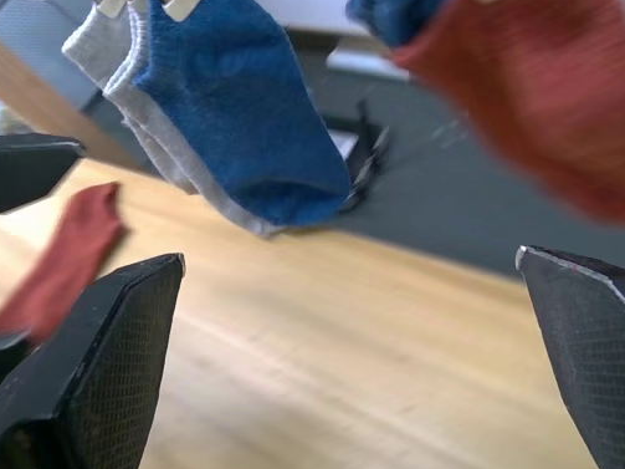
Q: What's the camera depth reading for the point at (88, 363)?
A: approx. 6.3 centimetres
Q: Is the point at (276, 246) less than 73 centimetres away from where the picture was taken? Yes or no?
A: yes
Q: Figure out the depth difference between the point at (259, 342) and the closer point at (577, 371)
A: approx. 24.3 centimetres
